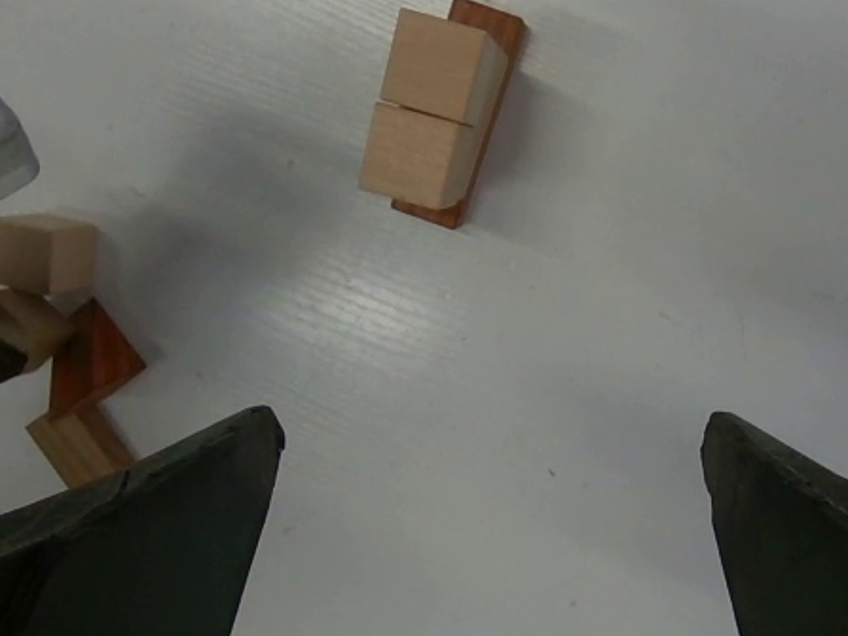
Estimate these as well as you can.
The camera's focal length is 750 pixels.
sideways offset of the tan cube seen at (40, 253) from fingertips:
left: 20.9 centimeters
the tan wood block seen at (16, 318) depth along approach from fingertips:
12.9 centimeters
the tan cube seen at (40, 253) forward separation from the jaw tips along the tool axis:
15.7 centimeters
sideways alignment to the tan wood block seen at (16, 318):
left: 21.4 centimeters
